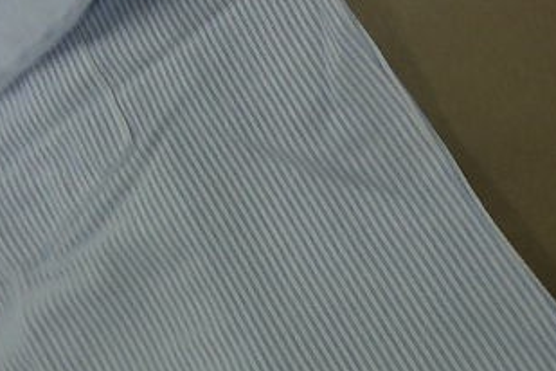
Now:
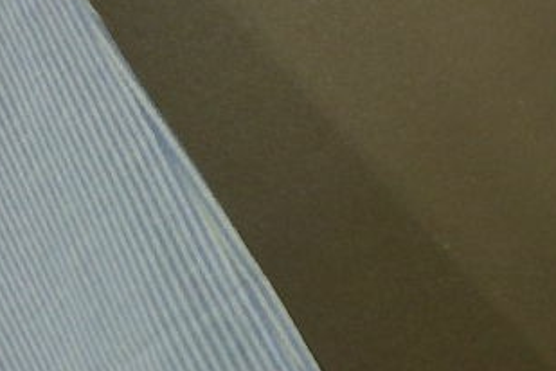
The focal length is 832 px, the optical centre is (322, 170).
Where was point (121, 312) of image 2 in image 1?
out of view
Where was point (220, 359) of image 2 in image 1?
out of view
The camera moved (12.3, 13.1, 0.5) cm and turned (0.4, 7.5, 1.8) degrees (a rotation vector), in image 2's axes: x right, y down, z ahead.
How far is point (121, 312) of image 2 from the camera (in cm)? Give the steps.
In image 1: out of view, so can't triangulate
Depth by eye ≈ 19.6 cm
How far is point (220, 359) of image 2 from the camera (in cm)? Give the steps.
In image 1: out of view, so can't triangulate
Depth by eye ≈ 18.6 cm
